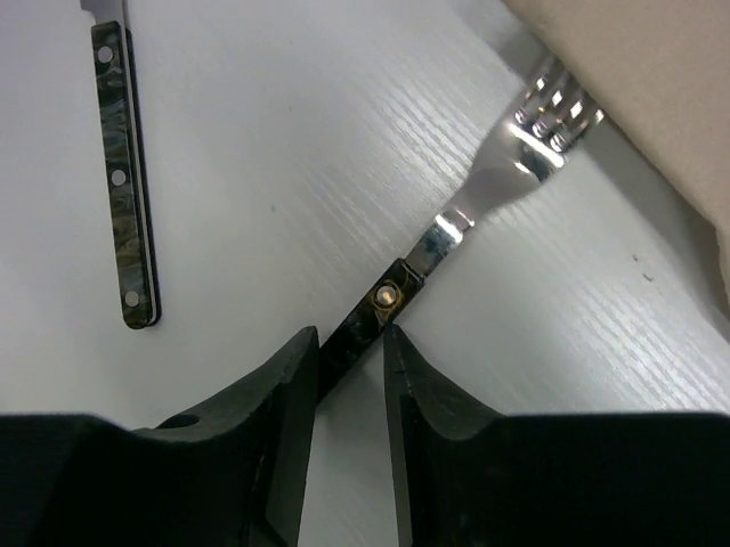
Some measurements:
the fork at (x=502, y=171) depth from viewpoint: 14.0cm
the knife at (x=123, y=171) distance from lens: 16.4cm
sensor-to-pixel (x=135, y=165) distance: 16.5cm
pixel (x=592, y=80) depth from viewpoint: 13.0cm
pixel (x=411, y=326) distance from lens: 14.9cm
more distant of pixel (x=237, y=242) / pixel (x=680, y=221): Pixel (x=237, y=242)
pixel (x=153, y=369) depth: 17.2cm
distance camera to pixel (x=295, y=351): 11.6cm
